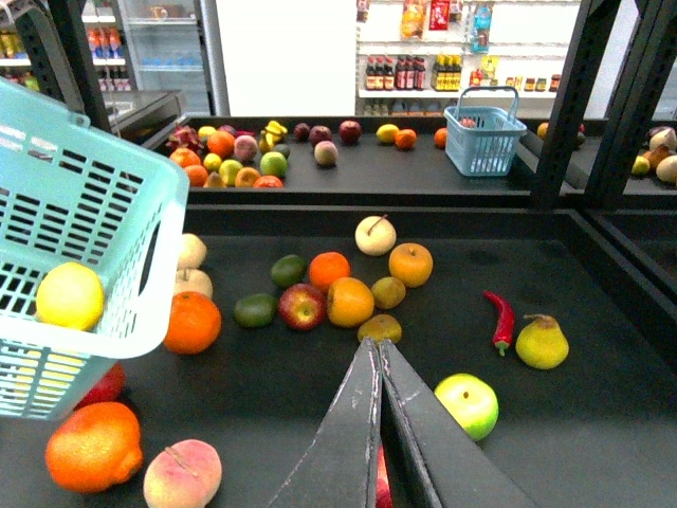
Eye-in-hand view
Query: What's the range from the camera to the green apple at pixel (465,404)?
(1) 52.4 centimeters
(2) 34.1 centimeters
Result: 1
Query: I want to know how far the red chilli at pixel (502,321) is from the camera.
(1) 45.5 centimeters
(2) 71.4 centimeters
Result: 2
Query: Out of the small blue basket at pixel (486,139) and the pear at pixel (542,343), which one is the farther away?
(1) the small blue basket
(2) the pear
Result: 1
Query: How far away does the light-blue basket at pixel (96,212) sit from the point where this was shot?
(1) 53.2 centimeters
(2) 81.0 centimeters
Result: 1
Query: Does the peach at pixel (182,477) or the point at (564,398) sit farther from the camera?
(1) the point at (564,398)
(2) the peach at pixel (182,477)
Result: 1
